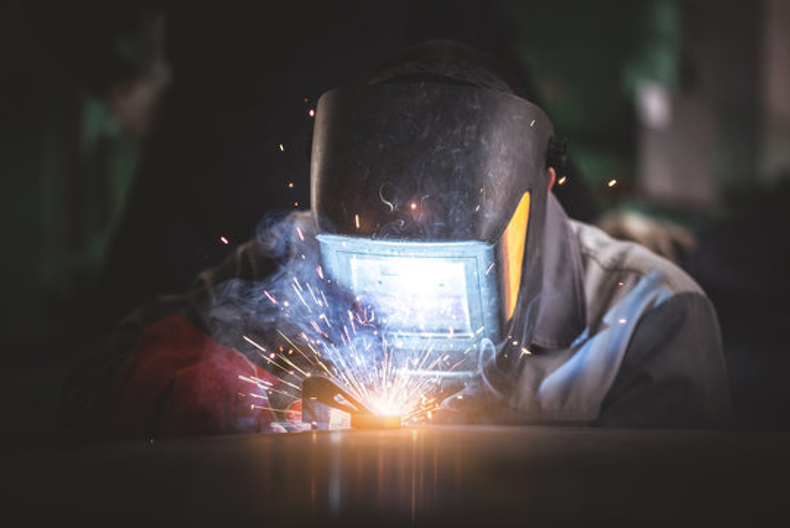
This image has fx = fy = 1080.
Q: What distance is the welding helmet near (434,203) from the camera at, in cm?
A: I'd estimate 98.3 centimeters.
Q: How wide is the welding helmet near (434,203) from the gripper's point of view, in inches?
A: I'd estimate 8.4 inches.
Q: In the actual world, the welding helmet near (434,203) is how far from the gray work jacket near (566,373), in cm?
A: approx 36.5 centimeters
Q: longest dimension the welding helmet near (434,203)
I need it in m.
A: around 0.306 meters
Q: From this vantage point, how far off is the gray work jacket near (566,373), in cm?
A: I'd say 125.4 centimeters.
